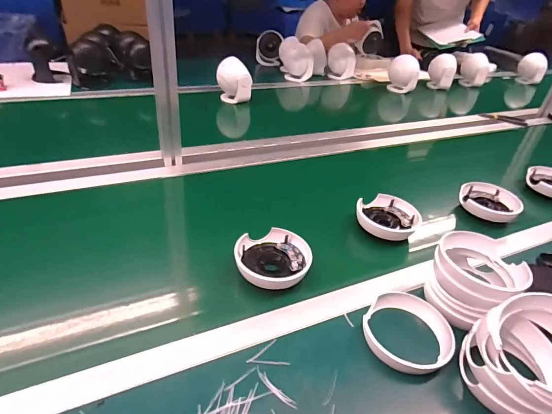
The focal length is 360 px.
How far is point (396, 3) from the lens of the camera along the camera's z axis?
2024 mm

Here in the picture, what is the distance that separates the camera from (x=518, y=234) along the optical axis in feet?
2.505

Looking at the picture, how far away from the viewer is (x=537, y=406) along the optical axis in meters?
0.379

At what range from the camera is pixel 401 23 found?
1998 millimetres

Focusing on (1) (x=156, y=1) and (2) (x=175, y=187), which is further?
(2) (x=175, y=187)

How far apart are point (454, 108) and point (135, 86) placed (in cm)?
140.1

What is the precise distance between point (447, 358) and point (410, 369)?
0.050 meters

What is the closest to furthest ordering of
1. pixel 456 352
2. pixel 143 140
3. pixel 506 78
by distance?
pixel 456 352, pixel 143 140, pixel 506 78

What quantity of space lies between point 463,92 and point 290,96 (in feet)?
2.645

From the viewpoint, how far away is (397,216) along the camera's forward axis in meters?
0.704

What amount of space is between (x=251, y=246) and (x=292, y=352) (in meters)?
0.188

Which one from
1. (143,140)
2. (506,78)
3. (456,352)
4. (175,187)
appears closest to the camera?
(456,352)

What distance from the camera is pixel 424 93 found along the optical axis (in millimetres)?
1616

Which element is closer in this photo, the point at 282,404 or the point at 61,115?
the point at 282,404

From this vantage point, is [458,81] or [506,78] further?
[506,78]

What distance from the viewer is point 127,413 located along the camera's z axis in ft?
1.259

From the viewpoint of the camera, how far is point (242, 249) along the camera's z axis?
1.860ft

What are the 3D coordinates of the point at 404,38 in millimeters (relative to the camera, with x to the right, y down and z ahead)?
(697, -910, 1946)

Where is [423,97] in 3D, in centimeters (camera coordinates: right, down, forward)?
(66.3, -49.2, 162.1)

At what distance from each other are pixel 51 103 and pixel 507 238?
4.682 feet

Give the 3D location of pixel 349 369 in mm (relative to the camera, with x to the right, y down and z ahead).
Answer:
(93, 206, 455)

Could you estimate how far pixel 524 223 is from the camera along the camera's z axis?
0.900 m

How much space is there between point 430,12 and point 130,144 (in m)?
1.720
